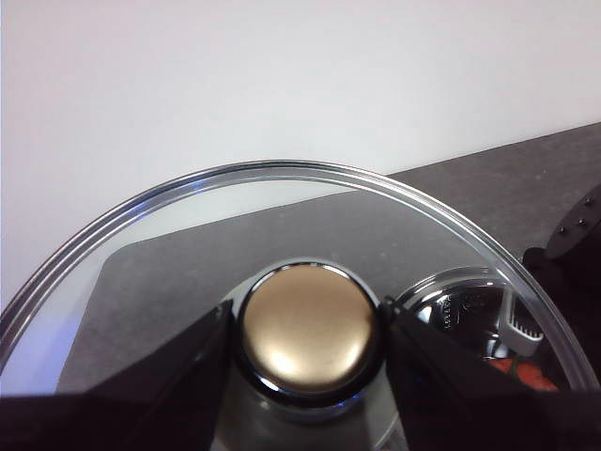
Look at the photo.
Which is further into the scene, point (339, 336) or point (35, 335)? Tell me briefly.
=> Point (35, 335) is deeper.
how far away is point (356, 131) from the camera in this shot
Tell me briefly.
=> I'd say 787 mm.
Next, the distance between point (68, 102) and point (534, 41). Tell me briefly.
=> Somewhere around 786 mm.
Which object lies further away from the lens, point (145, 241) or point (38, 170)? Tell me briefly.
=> That's point (145, 241).
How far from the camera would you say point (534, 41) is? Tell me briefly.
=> About 739 mm.
